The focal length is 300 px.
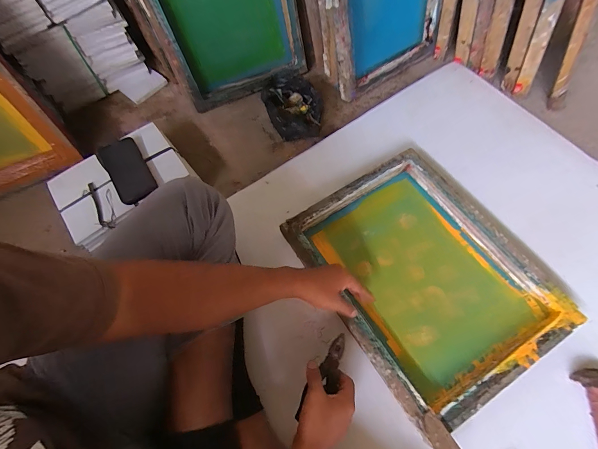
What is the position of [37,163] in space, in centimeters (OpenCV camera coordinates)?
(-62.6, -14.6, 72.6)

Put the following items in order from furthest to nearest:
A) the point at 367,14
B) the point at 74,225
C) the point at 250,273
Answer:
the point at 367,14 → the point at 74,225 → the point at 250,273

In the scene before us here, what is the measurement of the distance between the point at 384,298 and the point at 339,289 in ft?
0.503

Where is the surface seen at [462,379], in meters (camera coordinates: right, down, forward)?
(0.290, 0.275, 0.539)

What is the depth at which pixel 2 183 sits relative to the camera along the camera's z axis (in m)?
0.716

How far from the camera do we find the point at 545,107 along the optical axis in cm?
80.9

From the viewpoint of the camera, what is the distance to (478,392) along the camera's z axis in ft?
1.625

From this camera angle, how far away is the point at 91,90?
2.763ft

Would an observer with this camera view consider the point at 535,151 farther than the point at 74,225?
Yes

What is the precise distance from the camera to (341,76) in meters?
0.804

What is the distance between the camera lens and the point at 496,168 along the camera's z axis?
2.428ft

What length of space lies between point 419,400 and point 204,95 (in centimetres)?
86.9

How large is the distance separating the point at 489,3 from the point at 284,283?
79.4 centimetres

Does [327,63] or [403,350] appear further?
[327,63]

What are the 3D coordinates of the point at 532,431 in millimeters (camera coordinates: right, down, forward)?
(391, 345, 506)

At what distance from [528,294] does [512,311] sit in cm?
5.0

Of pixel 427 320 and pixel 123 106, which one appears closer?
pixel 427 320

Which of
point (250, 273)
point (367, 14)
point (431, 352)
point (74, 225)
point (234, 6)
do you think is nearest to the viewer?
point (250, 273)

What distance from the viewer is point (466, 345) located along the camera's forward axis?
560 millimetres

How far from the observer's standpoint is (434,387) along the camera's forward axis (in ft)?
1.770

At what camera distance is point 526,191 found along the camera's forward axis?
711 millimetres

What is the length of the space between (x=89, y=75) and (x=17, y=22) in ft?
0.566

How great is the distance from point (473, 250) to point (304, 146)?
46.4 centimetres
